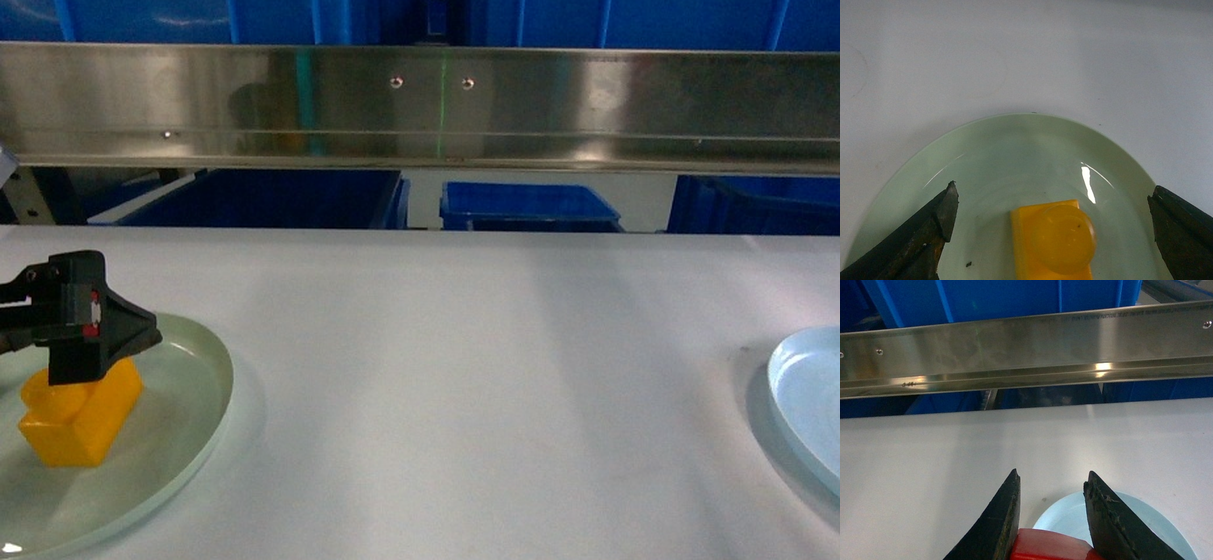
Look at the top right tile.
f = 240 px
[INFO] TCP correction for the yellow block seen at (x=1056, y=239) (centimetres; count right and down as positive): 0.1, 0.6
